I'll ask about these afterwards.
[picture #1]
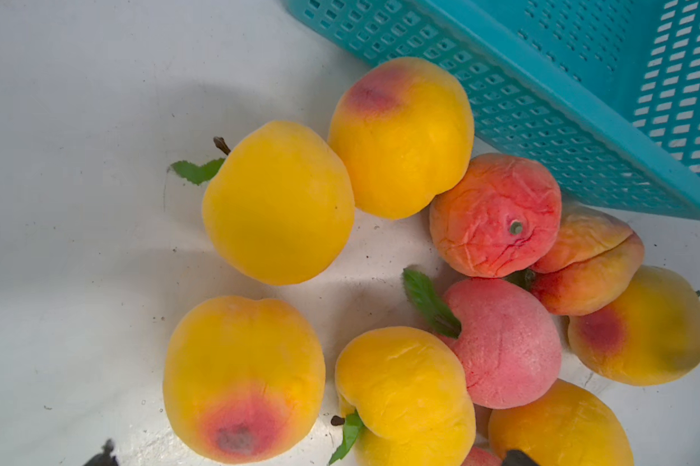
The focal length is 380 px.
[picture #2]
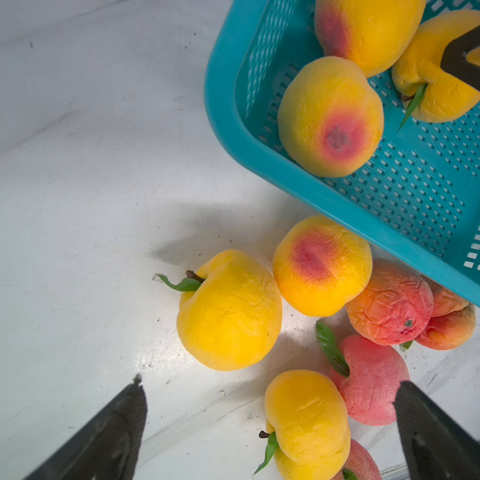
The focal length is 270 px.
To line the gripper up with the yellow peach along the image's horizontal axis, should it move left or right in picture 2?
right
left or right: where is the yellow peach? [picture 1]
left
